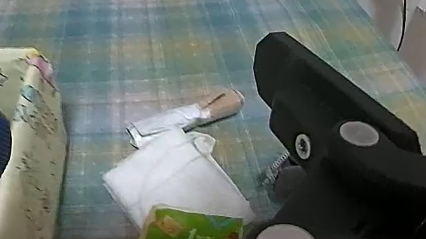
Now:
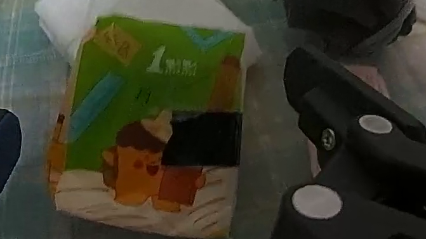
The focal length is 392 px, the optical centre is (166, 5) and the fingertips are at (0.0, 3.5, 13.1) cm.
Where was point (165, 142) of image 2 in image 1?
out of view
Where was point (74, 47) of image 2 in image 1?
[136, 214]
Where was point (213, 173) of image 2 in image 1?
out of view
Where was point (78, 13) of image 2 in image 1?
[135, 186]
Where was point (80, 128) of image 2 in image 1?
out of view
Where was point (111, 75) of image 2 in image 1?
out of view
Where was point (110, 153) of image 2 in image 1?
out of view
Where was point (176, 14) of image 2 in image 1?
[204, 205]
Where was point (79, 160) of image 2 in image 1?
out of view
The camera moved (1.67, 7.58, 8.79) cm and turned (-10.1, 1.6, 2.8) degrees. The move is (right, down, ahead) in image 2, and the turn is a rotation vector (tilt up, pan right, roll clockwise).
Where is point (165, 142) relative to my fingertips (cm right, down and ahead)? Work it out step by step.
Match in image 1: out of view, so can't triangulate
Estimated depth ≈ 11.7 cm
Right of the camera ≈ 0.0 cm
Down from the camera ≈ 4.3 cm
From the fingertips = (right, down, depth) - fingertips = (0.0, 4.3, 11.7) - (0.0, 3.5, 13.1) = (0.0, 0.8, -1.4) cm
Would closing now pinch that exact spot? yes
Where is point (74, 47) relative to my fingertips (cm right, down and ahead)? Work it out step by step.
Match in image 1: (136, 214)
Lens distortion: too large to triangulate
Estimated depth ≈ 16.6 cm
Right of the camera = (x - centre x) × depth / focal length = (74 - 166) × 16.6 / 392 = -3.9 cm
Down from the camera = (y - centre y) × depth / focal length = (47 - 5) × 16.6 / 392 = 1.8 cm
From the fingertips = (right, down, depth) - fingertips = (-3.9, 1.8, 16.6) - (0.0, 3.5, 13.1) = (-3.9, -1.7, 3.5) cm
Would closing now pinch that exact spot? no
